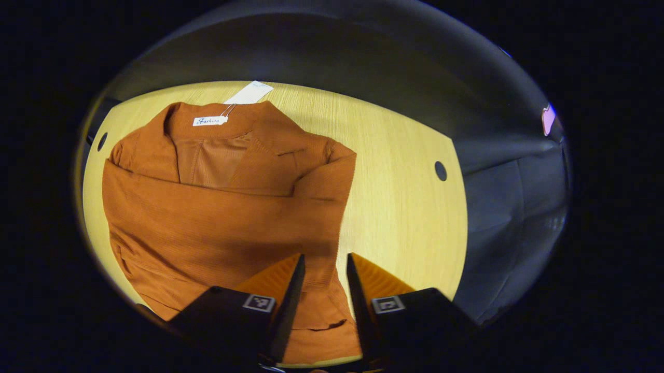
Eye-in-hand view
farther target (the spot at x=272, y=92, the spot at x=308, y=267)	the spot at x=272, y=92
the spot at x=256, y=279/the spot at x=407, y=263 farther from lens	the spot at x=407, y=263
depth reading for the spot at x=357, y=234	23 centimetres
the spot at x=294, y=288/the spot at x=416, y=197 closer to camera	the spot at x=294, y=288
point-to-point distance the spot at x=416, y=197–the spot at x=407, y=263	15 centimetres
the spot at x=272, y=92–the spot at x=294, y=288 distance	28 centimetres
